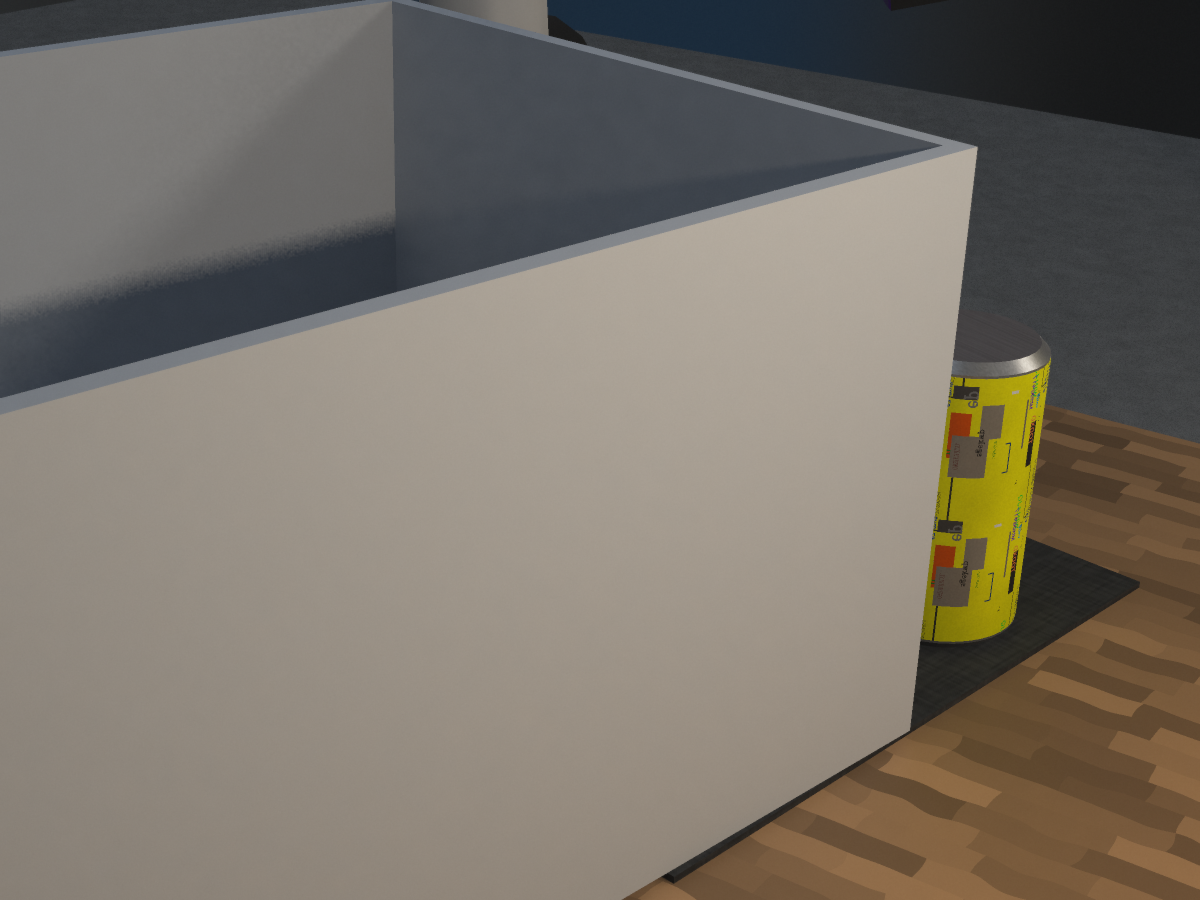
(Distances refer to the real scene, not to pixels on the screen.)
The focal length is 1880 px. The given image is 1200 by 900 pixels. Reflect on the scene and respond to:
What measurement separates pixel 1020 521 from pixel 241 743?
374 mm

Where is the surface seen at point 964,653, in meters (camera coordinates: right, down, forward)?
(0.144, 0.081, 0.742)

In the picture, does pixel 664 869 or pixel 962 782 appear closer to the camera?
pixel 664 869

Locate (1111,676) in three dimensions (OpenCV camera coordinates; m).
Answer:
(0.201, 0.089, 0.735)

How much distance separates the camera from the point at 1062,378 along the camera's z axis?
11.207 ft

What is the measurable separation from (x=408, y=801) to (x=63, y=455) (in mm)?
159

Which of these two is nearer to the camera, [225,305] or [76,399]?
[76,399]

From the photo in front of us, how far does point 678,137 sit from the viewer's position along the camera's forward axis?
0.684 metres

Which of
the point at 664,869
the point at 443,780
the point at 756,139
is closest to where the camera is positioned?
the point at 443,780

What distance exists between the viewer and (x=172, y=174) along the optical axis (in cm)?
73.7

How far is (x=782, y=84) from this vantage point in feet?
17.858

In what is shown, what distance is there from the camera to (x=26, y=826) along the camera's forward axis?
42.2 cm

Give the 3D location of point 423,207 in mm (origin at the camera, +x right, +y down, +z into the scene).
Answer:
(-76, -104, 806)

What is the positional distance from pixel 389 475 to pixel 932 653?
0.340m

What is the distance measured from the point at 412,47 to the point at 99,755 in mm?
427

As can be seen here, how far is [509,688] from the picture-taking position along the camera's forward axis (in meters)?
0.524

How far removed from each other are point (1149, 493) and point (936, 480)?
0.928 ft

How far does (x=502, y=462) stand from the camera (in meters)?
0.492

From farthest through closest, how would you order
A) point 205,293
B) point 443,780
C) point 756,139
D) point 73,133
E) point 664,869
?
point 205,293, point 73,133, point 756,139, point 664,869, point 443,780

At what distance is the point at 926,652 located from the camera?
742 mm

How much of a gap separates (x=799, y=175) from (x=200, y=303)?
0.263m

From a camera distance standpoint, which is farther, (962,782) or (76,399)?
(962,782)

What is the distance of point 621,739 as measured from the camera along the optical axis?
1.864 ft
